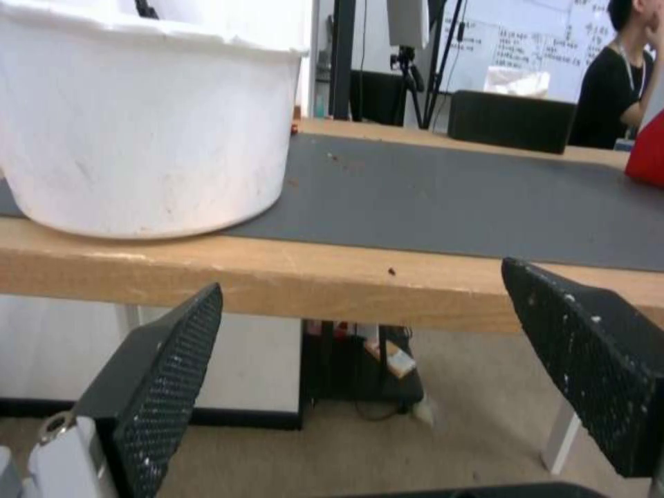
Q1. Which is closer to where the photo was taken from, pixel (42, 255) or pixel (159, 362)? Answer in a sentence.
A1. The nearer to the camera, of pixel (42, 255) and pixel (159, 362), is pixel (159, 362).

Q2. Give me the direct distance from pixel (50, 326) to pixel (31, 165). Use inches. Answer in a sentence.
A2. The real-world distance between pixel (50, 326) and pixel (31, 165) is approximately 43.5 inches.

Q3. the depth at pixel (50, 326) in inches? Answer in a sentence.
A3. Pixel (50, 326) lies at roughly 39.6 inches from the camera.

